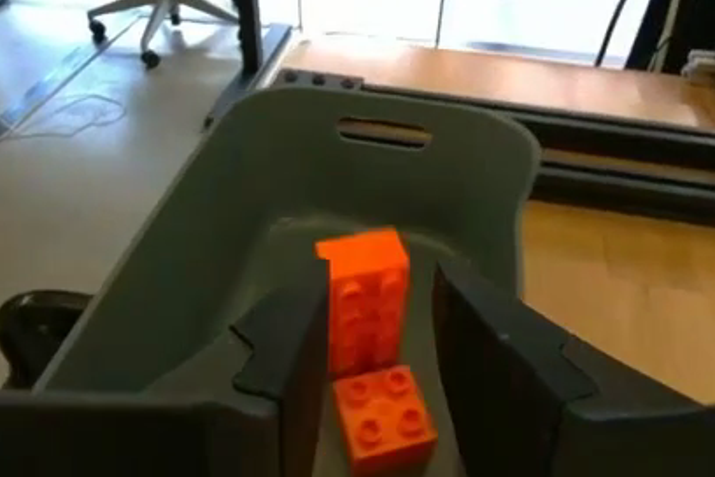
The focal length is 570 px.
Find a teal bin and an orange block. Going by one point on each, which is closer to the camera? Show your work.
Teal bin: at (328, 162), depth ≈ 30.8 cm
Orange block: at (382, 411), depth ≈ 20.6 cm
Depths: 20.6 < 30.8
Answer: orange block
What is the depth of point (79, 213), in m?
1.59
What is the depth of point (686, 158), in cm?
36.3
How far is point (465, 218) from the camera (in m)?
0.30
